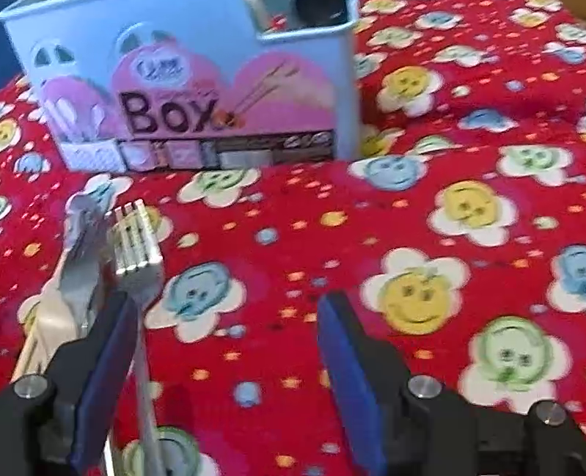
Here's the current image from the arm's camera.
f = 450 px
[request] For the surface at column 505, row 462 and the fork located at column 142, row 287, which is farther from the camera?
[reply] fork located at column 142, row 287
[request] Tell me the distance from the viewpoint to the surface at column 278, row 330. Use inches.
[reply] 6.5
